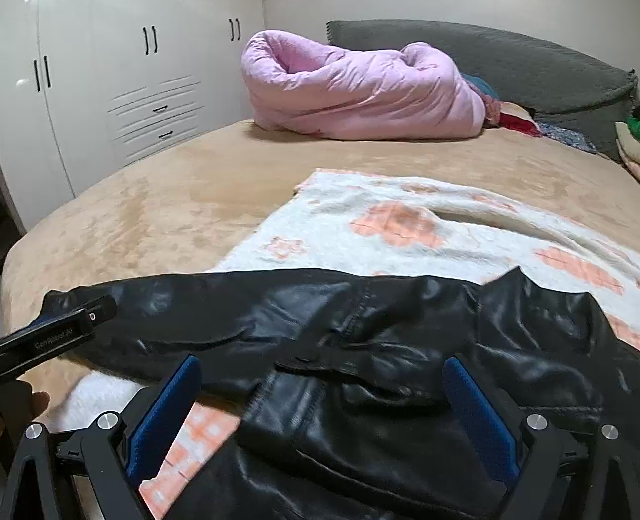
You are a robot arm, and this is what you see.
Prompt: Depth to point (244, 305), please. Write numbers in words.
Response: Thirty-one centimetres

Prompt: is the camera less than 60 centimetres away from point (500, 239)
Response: Yes

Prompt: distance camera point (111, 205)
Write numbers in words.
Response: Sixty-six centimetres

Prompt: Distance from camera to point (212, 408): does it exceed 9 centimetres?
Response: Yes

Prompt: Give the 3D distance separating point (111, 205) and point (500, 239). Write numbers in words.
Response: Eighty-eight centimetres

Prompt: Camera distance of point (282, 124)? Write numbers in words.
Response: One hundred four centimetres

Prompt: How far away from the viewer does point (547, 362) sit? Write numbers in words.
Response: Twenty centimetres

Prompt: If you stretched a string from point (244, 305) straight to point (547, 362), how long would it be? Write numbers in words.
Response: Thirty centimetres

